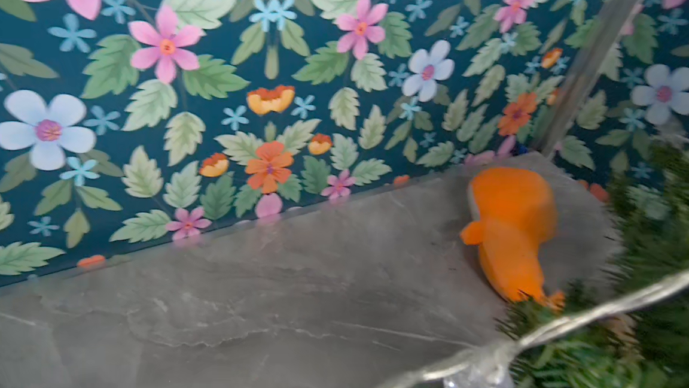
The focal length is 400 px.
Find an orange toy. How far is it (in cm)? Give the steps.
Pixel: (512, 200)
Endpoints: (501, 294), (514, 168)
Span in pixels = sqrt((514 - 501)^2 + (294 - 168)^2) = 127 px
Actual span ≈ 17.8 cm
Depth = focal length * actual span / span in pixels = 400 * 17.8 / 127 = 56.1 cm
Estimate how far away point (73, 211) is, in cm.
48.4
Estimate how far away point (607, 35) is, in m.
0.675
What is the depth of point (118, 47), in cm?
40.3
